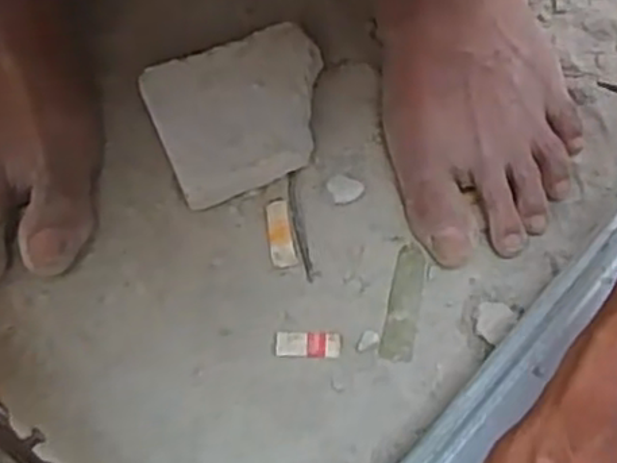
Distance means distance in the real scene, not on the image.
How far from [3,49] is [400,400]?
0.811 feet

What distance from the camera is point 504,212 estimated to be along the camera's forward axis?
0.412m

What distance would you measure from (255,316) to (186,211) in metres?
0.066

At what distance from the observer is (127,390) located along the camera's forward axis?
0.410 metres

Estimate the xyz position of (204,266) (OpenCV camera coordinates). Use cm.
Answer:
(-5.1, 1.8, 43.2)

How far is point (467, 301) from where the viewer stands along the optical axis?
0.414 meters

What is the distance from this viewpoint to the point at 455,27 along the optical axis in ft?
1.360

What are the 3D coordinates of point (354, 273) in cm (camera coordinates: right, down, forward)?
(2.3, 2.1, 42.3)

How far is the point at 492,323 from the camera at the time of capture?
1.320ft

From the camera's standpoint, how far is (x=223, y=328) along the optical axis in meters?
0.419

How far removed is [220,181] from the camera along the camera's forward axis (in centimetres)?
42.0

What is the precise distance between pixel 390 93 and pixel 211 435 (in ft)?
0.616

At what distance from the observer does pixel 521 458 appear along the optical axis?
0.986 ft

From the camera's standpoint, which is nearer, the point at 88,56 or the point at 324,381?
the point at 324,381

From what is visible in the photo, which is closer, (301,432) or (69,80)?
(301,432)

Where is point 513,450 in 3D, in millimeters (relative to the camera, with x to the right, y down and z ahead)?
(75, 81, 303)

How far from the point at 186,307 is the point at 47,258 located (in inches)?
2.68

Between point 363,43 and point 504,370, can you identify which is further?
point 363,43

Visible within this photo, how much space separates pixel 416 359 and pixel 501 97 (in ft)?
0.446

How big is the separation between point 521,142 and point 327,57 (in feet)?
0.383

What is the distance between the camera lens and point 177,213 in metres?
0.443
